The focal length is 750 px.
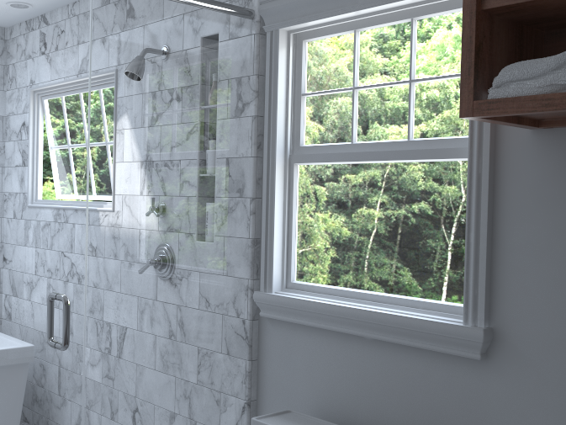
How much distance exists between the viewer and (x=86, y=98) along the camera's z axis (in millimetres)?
6622

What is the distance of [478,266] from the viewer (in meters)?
2.25

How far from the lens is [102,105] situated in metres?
6.56

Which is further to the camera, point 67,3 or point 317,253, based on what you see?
point 317,253

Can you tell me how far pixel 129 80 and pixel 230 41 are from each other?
3.25ft

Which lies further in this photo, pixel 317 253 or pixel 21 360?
pixel 317 253

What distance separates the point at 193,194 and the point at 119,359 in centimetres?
144

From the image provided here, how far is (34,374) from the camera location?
5.68m

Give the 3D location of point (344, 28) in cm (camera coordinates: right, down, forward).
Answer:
(22, -68, 276)

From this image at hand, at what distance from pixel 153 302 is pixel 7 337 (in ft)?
3.78

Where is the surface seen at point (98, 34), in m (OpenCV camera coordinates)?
(-1.69, -1.63, 6.76)

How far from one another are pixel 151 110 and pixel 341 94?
9.57 metres

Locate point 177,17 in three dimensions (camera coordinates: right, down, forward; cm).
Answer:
(-97, -179, 681)

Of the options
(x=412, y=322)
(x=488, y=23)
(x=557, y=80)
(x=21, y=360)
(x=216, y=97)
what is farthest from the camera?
(x=216, y=97)

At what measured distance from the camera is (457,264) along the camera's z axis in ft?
46.2

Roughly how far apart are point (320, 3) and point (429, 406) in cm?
144

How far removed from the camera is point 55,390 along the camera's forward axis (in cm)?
553

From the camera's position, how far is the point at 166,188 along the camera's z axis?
6.00 m

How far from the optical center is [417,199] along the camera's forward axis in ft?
47.7

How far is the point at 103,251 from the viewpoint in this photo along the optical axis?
579 cm

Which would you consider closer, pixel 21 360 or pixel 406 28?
pixel 21 360

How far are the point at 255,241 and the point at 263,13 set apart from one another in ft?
2.93

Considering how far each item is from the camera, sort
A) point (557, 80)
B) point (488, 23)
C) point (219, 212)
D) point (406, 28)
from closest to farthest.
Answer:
point (557, 80)
point (488, 23)
point (219, 212)
point (406, 28)
